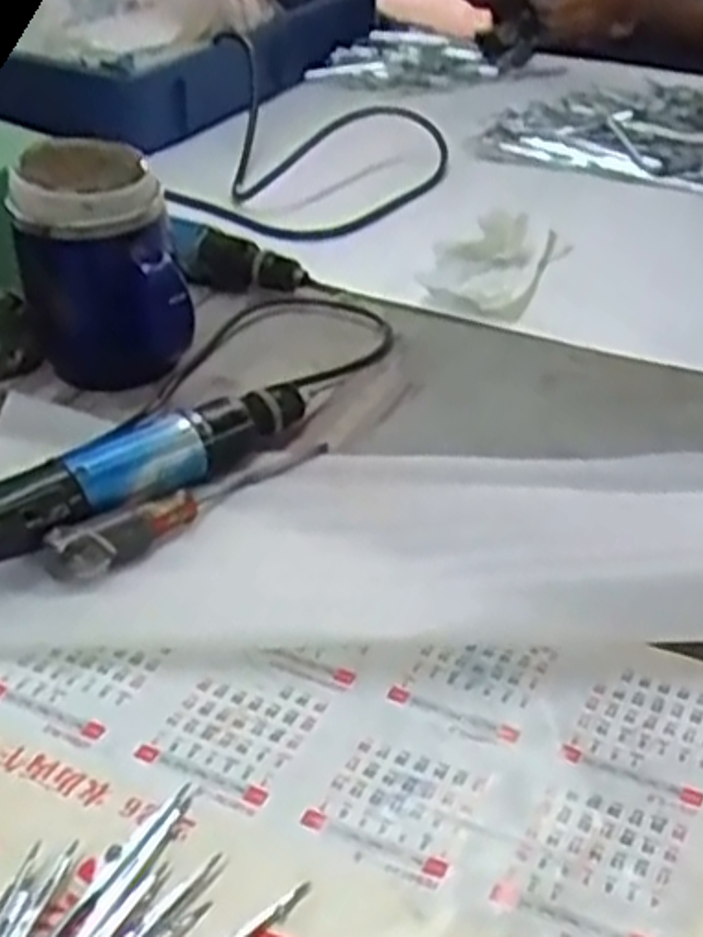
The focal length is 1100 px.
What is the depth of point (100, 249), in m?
0.61
